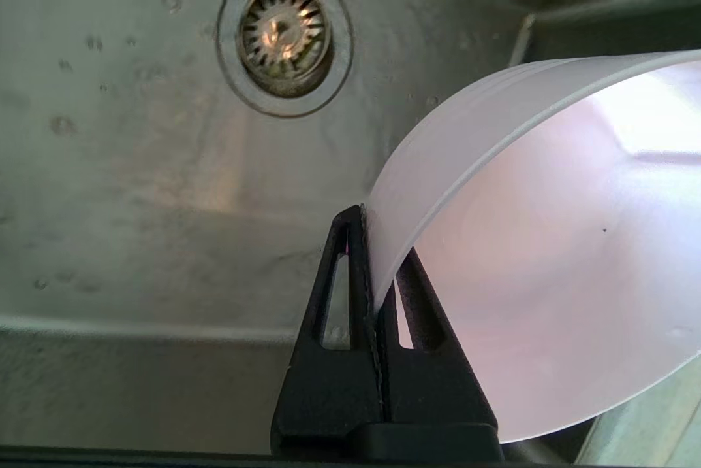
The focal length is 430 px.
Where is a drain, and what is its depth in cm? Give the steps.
Pixel: (284, 38)
Opposite edges: (219, 58), (350, 58)
Apparent size = 350 - 219 = 131 px
Actual size ≈ 11.4 cm
Distance = focal length · actual size / apparent size = 430 · 11.4 / 131 = 37.4 cm
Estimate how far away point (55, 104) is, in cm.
30.3
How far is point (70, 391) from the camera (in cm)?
29.5
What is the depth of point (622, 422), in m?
0.300
